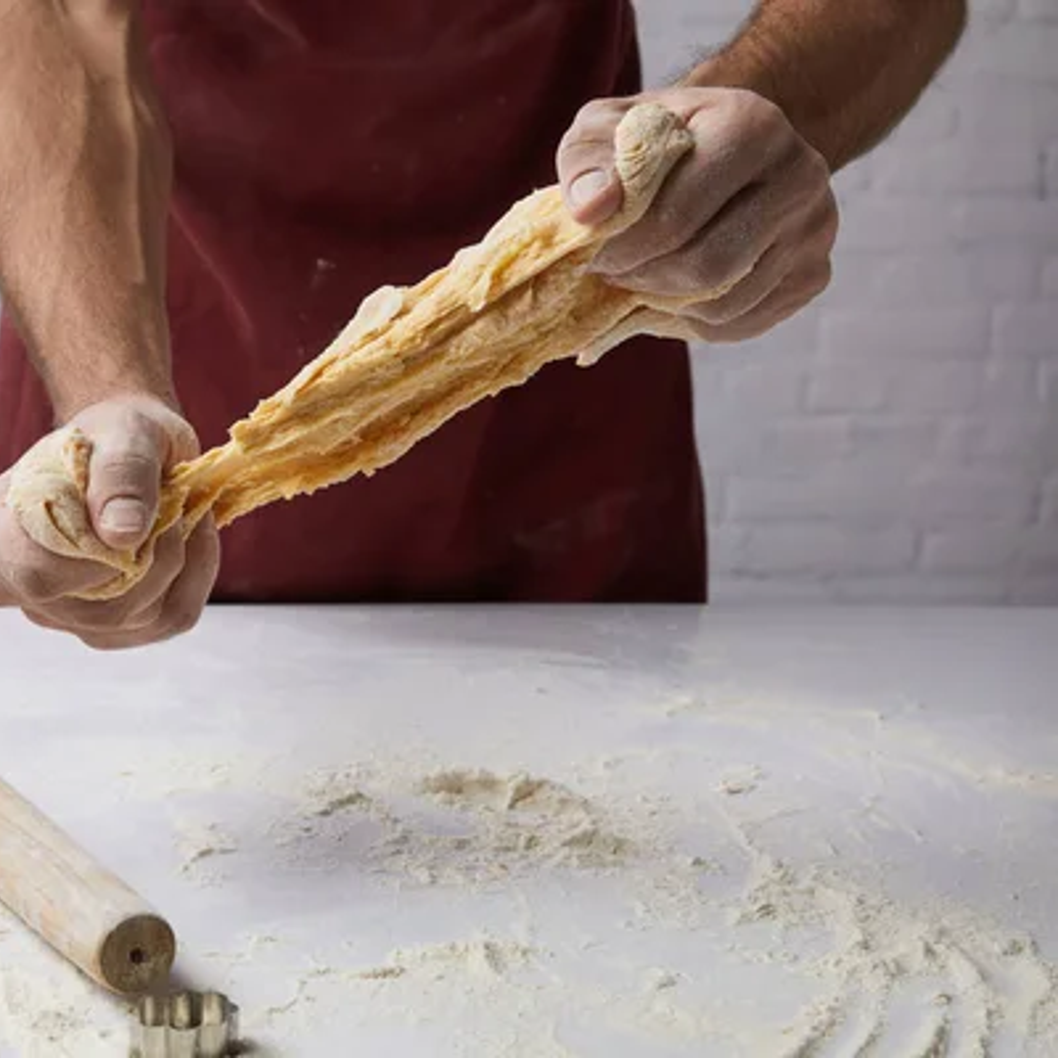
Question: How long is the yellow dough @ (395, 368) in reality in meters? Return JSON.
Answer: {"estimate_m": 0.32}

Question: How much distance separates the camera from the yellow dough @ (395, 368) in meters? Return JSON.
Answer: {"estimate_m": 1.21}

